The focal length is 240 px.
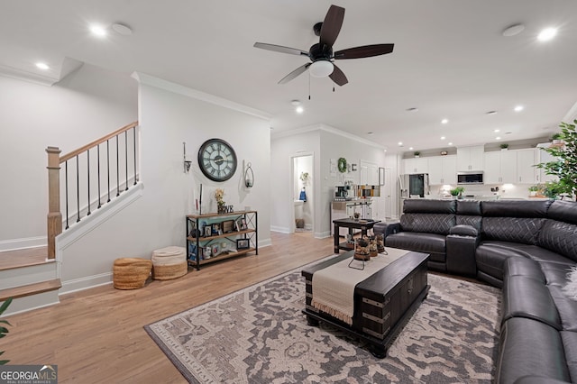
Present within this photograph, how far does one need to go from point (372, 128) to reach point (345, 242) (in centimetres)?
326

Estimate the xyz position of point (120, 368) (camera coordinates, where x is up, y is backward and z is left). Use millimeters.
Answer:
(-1214, -1682, 1158)

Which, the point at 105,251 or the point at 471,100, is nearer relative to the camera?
the point at 105,251

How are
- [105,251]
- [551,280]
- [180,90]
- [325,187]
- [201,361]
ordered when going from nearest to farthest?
[201,361], [551,280], [105,251], [180,90], [325,187]

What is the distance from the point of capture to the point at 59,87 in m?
3.71

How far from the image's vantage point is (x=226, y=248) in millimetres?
4312

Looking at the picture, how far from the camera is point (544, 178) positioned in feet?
23.3

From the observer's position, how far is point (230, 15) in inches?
89.7

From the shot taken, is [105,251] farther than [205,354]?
Yes

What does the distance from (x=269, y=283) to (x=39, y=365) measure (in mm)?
2047

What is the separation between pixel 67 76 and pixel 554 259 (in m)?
6.79

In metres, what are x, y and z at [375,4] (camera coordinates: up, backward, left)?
(1.64, -2.12, -0.76)

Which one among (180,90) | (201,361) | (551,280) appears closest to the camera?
(201,361)

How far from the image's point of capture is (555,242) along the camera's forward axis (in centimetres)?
278

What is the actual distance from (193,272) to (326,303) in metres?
2.35

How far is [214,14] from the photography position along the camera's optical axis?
89.1 inches

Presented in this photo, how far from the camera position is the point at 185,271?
3463 mm

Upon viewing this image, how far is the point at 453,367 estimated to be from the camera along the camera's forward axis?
1.65 m

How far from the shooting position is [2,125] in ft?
10.9

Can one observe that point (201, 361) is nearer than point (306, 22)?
Yes

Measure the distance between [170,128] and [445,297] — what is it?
425 centimetres

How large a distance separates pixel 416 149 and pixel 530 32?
24.1ft

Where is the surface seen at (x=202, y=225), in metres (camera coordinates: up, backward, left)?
(-0.55, -3.97, 1.40)
